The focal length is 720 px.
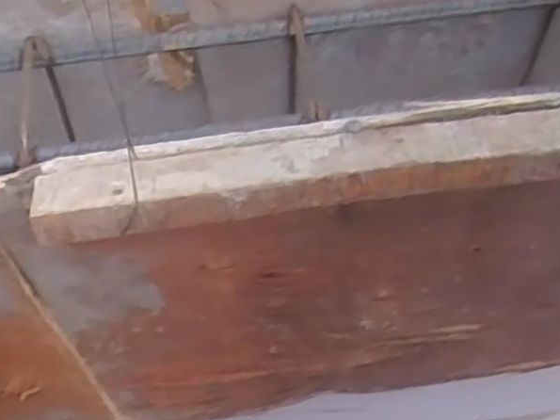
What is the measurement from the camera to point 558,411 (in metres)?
0.731

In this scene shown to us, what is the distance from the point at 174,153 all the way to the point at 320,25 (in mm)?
132

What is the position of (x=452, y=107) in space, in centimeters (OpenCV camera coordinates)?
(8.2, -4.8, 34.0)

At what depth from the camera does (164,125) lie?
0.487 meters

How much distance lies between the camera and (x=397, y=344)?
0.506 m

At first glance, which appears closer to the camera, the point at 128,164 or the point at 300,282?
the point at 128,164

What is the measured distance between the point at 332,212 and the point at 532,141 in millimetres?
115

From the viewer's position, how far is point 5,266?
0.382 metres

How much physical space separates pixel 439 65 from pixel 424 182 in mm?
174

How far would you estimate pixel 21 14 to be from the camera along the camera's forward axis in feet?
1.363

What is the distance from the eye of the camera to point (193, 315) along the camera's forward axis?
17.99 inches

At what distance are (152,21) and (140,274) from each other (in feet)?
0.480

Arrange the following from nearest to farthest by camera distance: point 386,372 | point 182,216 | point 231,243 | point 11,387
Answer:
point 182,216 → point 231,243 → point 11,387 → point 386,372

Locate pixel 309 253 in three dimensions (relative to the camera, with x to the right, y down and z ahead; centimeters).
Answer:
(1.7, 2.6, 41.9)

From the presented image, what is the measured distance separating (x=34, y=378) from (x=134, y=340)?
7.3 centimetres

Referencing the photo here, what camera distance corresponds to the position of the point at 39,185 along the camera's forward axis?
33.2 cm

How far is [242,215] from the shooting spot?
1.085 feet

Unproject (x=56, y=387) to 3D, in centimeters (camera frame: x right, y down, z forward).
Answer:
(-15.4, 12.3, 49.7)

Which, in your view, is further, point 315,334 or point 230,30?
point 315,334

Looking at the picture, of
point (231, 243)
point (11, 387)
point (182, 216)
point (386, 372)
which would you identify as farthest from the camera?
point (386, 372)

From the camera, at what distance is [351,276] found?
44.1cm

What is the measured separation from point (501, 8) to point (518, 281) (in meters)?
0.172

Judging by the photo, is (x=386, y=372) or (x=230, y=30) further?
(x=386, y=372)
